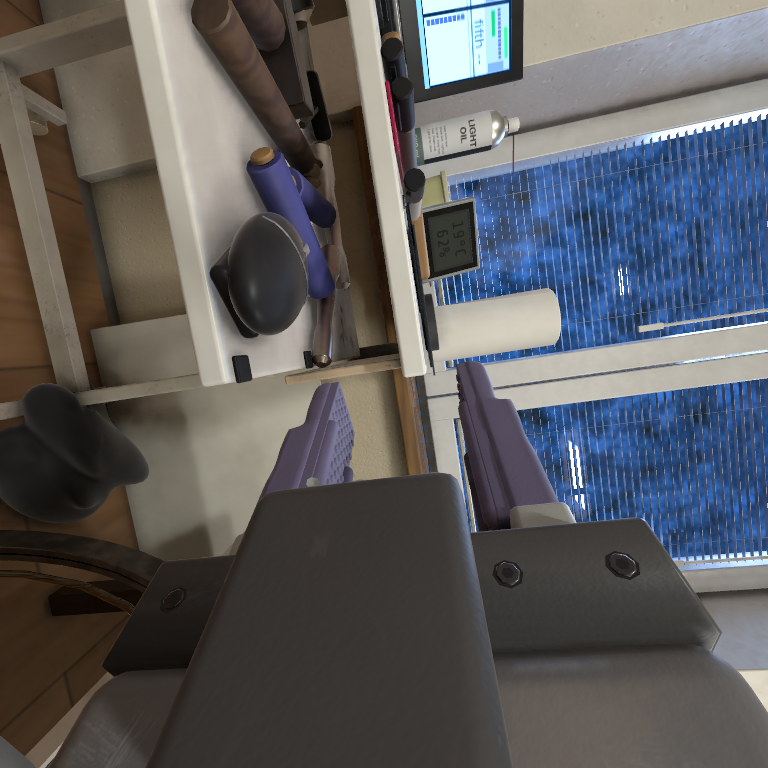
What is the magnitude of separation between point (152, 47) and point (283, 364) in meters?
0.176

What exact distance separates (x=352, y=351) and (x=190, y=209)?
1.102ft

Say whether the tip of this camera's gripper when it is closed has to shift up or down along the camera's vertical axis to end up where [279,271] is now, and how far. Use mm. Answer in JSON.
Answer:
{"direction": "up", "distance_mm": 67}

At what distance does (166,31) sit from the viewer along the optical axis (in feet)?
0.602

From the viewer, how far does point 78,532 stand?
76.2 centimetres

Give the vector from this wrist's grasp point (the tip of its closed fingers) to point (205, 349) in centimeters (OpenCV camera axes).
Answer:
(-9.9, -2.5, 3.4)

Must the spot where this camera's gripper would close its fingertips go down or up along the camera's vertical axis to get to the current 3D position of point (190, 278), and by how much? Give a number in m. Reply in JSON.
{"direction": "up", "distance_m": 0.060}

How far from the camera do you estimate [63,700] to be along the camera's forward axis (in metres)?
0.690

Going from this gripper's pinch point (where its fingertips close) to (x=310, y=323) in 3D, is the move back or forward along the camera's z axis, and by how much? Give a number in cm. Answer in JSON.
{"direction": "forward", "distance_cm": 18.7}

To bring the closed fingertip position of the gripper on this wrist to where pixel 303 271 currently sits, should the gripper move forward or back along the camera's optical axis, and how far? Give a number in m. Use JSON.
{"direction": "forward", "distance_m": 0.070}

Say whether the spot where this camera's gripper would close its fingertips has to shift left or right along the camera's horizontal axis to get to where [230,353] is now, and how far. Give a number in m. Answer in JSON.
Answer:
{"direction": "left", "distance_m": 0.090}

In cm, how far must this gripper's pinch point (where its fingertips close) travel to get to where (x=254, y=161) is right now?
19.8

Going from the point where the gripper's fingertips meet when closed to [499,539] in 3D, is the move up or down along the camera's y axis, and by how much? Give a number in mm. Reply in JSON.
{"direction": "down", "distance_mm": 21}

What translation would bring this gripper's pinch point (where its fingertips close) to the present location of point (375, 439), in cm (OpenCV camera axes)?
(-2.8, 12.6, 73.9)

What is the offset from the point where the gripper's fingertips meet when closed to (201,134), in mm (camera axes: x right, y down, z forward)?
(-106, -142, 44)

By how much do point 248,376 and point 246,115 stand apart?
0.197m

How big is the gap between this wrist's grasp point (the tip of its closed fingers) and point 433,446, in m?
0.954

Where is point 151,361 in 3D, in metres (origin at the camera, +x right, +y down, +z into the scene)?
(-0.531, -0.051, 0.855)

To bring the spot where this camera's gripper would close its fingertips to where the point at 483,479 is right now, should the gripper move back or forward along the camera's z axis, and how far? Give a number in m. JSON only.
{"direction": "back", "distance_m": 0.064}

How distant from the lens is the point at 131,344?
0.852 m
